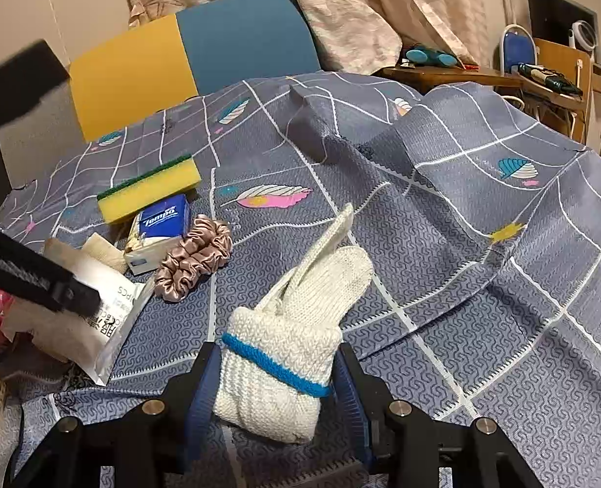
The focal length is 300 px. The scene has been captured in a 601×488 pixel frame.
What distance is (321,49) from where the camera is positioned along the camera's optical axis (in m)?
0.79

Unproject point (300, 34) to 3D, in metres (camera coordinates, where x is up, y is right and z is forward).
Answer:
(0.633, 0.013, 0.743)

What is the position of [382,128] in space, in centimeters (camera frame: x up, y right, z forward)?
(16.2, 11.5, 38.6)

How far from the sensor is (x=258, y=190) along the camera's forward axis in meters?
0.28

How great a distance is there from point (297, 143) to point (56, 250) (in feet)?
0.95

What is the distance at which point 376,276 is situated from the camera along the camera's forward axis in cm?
17.7

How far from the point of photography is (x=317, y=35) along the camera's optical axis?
0.76 meters

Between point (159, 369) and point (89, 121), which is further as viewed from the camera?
point (89, 121)

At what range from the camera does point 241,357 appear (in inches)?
4.35

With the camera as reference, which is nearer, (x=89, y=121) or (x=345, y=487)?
(x=345, y=487)

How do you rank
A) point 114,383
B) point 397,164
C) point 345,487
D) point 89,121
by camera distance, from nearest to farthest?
point 345,487, point 114,383, point 397,164, point 89,121

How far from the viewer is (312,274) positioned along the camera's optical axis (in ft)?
0.44

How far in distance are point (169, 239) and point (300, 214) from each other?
0.10 meters

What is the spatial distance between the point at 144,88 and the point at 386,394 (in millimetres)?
917

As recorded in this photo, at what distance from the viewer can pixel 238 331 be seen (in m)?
0.12

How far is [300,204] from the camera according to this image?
258 mm

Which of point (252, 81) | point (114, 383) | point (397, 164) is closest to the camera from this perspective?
point (114, 383)

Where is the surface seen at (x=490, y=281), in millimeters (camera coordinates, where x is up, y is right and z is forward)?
(-19, 113, 151)

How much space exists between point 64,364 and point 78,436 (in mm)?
146

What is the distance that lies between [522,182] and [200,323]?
314 millimetres

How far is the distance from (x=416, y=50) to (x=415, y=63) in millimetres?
50

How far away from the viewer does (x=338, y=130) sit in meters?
0.34
